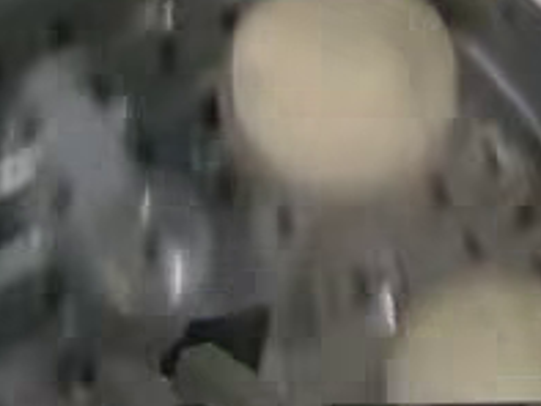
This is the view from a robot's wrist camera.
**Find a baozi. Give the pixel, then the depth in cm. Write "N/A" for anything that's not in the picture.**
492,338, 29 centimetres

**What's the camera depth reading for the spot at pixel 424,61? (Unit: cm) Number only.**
29

